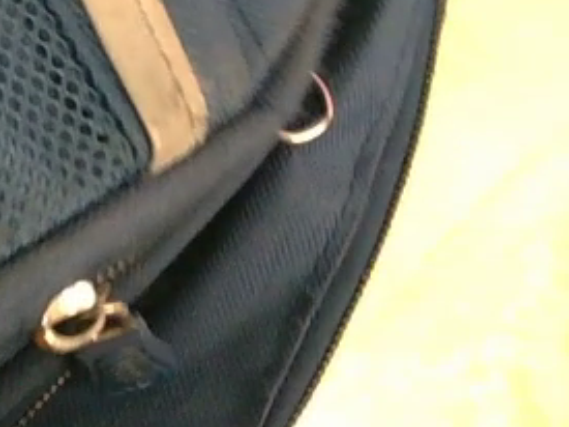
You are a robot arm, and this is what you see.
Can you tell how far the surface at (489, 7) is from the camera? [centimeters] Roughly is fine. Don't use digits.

twenty-five centimetres

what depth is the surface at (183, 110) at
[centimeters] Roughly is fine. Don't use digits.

ten centimetres

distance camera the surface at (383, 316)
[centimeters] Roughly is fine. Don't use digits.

twenty centimetres

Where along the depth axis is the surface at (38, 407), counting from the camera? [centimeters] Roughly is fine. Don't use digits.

twelve centimetres

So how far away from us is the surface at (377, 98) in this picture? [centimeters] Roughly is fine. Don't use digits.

fifteen centimetres

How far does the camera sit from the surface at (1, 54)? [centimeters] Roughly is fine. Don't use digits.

eight centimetres

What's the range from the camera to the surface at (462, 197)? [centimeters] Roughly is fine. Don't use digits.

twenty-two centimetres

